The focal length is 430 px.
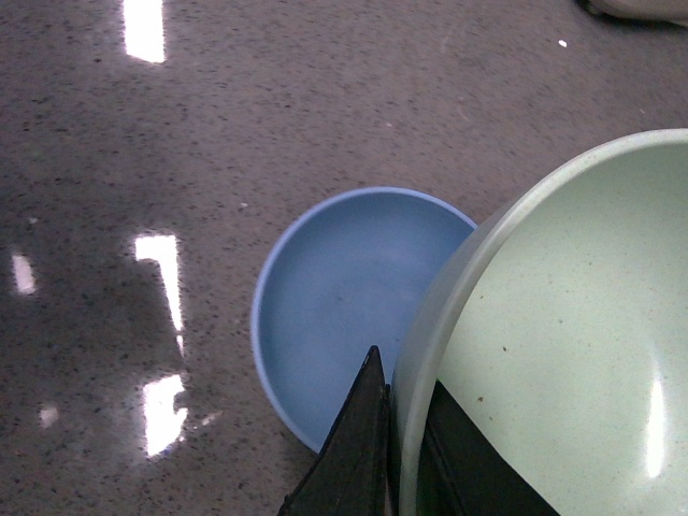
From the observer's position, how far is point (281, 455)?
217 mm

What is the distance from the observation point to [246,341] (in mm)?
226

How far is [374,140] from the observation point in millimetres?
268

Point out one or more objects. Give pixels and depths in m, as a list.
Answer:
- table (324, 97): 0.266 m
- blue bowl (344, 302): 0.226 m

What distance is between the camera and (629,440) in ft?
0.472

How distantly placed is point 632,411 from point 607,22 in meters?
0.331

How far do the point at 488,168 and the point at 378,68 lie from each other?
9.8 centimetres

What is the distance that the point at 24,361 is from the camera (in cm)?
20.3

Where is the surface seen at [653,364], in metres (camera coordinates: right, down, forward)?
(0.106, 0.035, 0.146)

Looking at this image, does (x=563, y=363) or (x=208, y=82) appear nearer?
(x=563, y=363)

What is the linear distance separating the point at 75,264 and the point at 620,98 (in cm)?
38.8

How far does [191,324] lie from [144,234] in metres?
0.054

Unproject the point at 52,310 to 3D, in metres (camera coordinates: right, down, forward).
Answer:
(-0.145, 0.023, 0.210)

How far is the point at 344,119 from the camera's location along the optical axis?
26.6 cm

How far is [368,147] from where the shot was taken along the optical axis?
0.265m

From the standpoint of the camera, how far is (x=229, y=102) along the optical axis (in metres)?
0.252

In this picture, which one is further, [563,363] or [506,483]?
[563,363]
